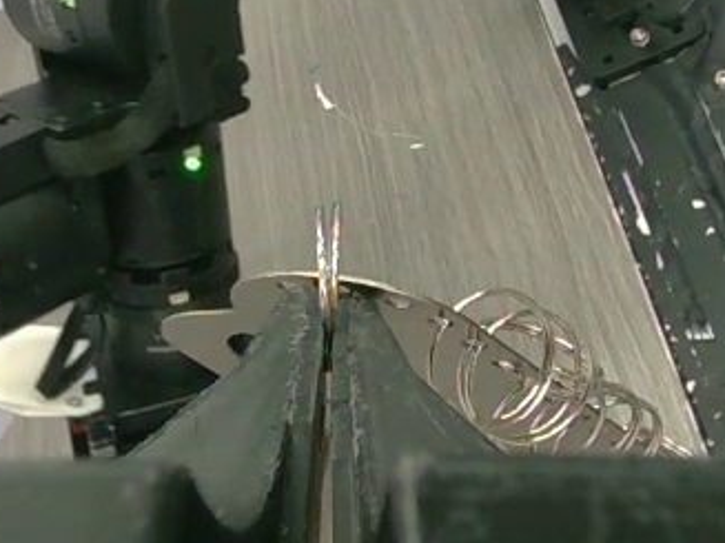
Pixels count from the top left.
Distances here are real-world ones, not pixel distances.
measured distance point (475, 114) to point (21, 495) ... 55.0 centimeters
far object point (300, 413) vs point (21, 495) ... point (300, 413)
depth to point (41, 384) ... 36.6 centimeters
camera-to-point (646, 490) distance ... 3.5 centimeters
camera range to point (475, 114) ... 56.9 centimeters
